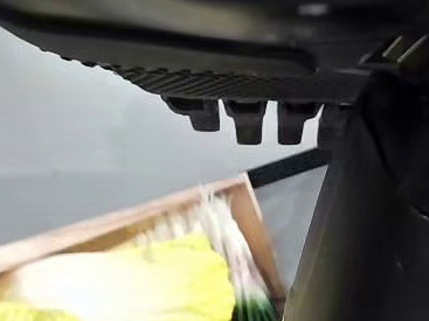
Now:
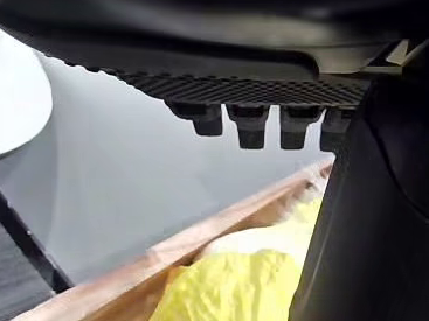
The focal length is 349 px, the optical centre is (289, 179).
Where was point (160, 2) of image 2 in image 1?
on the gripper
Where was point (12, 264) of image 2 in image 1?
out of view
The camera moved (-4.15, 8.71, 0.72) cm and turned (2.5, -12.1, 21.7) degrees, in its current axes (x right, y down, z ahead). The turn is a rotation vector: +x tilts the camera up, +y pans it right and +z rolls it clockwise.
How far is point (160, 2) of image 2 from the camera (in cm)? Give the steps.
Same point in image 1: it moves with the camera, so can't triangulate
Estimated depth ~ 4.5 cm
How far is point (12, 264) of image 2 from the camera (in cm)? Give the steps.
Same point in image 1: out of view, so can't triangulate
Estimated depth ~ 86.5 cm
